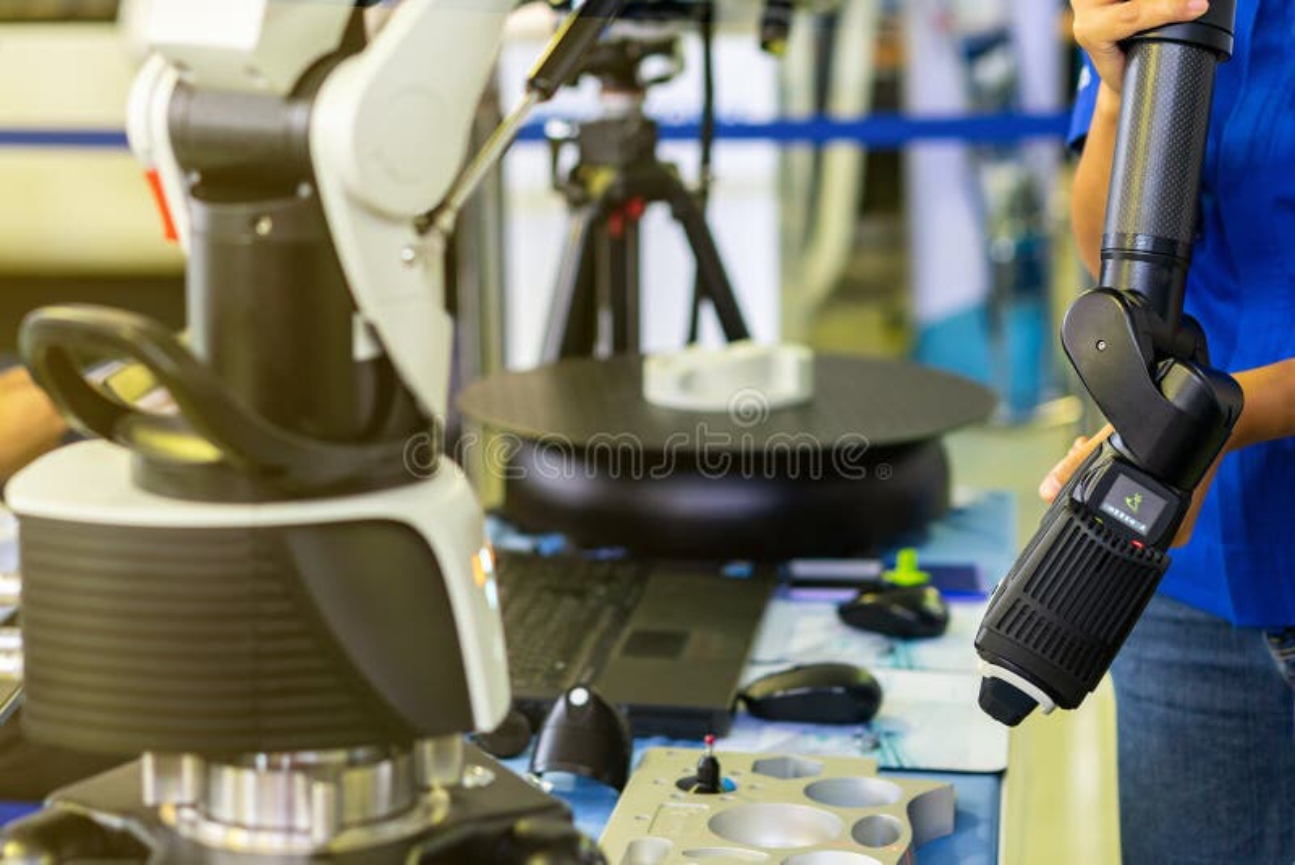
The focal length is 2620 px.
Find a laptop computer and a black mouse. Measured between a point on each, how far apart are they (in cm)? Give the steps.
Laptop computer: at (632, 637), depth: about 215.7 cm
Black mouse: at (815, 695), depth: about 199.0 cm
Offset in the image plane: about 14.4 cm
Depth offset = 215.7 - 199.0 = 16.7 cm
Total distance = sqrt(offset in the image plane^2 + depth offset^2) = sqrt(14.4^2 + 16.7^2) = 22.1 cm
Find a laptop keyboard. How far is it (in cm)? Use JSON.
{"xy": [564, 616], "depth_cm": 221.6}
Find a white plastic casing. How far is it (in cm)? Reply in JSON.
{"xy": [413, 504], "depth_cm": 147.0}
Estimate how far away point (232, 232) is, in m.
1.46
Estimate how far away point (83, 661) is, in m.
1.46
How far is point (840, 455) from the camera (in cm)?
236.5
